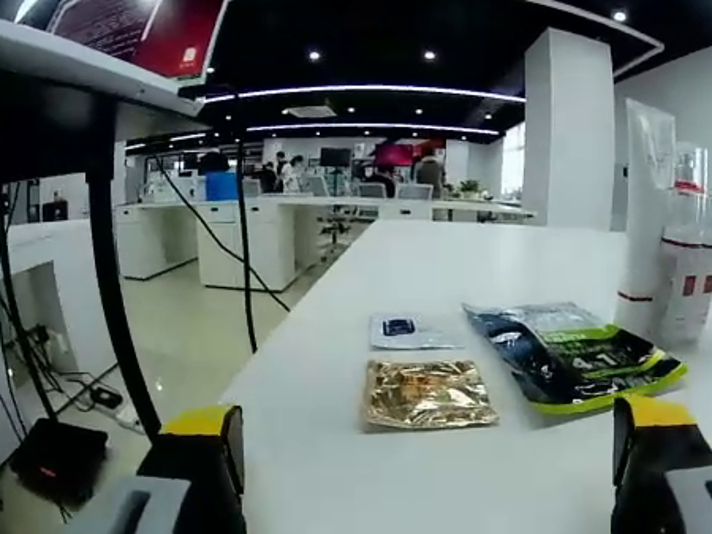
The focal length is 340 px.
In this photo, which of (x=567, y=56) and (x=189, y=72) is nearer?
(x=189, y=72)

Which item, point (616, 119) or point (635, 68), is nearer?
point (635, 68)

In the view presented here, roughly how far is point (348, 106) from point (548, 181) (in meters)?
3.300

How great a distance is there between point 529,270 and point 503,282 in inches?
3.46

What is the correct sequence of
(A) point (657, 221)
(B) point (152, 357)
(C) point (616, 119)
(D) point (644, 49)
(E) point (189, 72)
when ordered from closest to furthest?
(A) point (657, 221) < (E) point (189, 72) < (B) point (152, 357) < (D) point (644, 49) < (C) point (616, 119)

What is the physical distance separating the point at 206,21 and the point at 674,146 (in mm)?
443

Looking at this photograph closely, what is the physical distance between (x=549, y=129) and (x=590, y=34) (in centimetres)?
118.8

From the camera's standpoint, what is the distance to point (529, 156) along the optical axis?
8.246 ft

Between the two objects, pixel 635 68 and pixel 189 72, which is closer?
pixel 189 72

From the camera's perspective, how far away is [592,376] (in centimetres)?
14.7

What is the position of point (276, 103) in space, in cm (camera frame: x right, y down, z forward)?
(-130.7, -241.0, 455.7)

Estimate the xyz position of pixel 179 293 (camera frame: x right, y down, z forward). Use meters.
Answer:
(-1.425, 0.220, 2.408)

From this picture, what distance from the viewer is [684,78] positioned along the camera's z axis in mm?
1412

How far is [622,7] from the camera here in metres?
1.326

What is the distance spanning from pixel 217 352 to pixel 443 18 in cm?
319.5

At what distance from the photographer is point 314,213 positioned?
3.082 meters

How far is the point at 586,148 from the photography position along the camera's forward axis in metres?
2.035

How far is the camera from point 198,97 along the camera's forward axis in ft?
0.725

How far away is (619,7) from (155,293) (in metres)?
4.306

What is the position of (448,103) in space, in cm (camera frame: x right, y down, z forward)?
(126.0, -236.6, 429.7)

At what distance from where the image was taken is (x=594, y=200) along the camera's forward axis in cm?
210.9

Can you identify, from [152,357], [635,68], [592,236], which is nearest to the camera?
[592,236]

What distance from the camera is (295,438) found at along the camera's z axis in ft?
0.430
